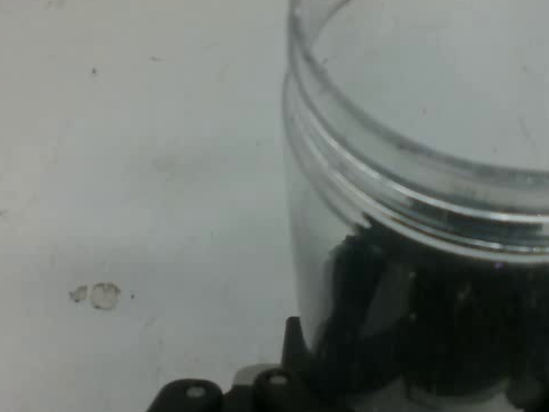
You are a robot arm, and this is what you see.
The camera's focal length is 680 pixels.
### So how much further back is pixel (279, 60) than pixel (246, 262), then?
59 mm.

### Please tell me the depth of pixel (205, 45) as seen from the camera.
349 mm.

### Distance of pixel (484, 84) from the lens?
300 mm.

### How far is pixel (264, 86) from where the picture was taken?
330 mm.

